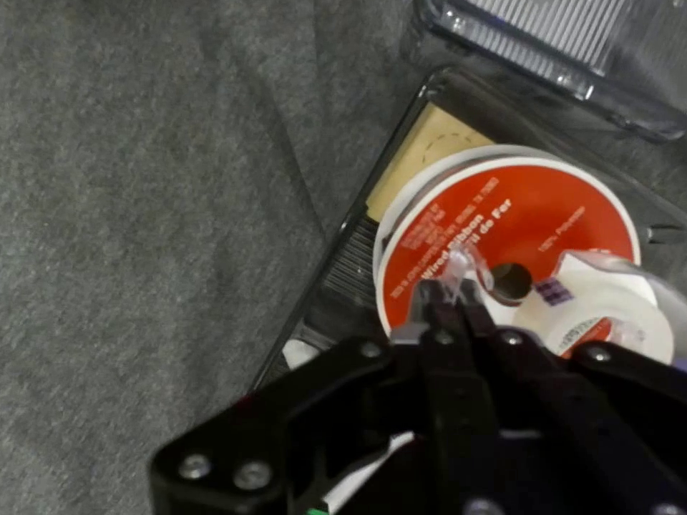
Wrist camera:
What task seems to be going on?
Handling items in a clear container

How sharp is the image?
The image is somewhat soft and grainy, though some of the larger printed text is still readable.

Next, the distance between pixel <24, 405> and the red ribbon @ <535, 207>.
236 mm

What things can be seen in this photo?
A black gripper, a clear plastic container holding ribbon spools and a tan piece, another clear plastic piece, and a grey cloth are in view.

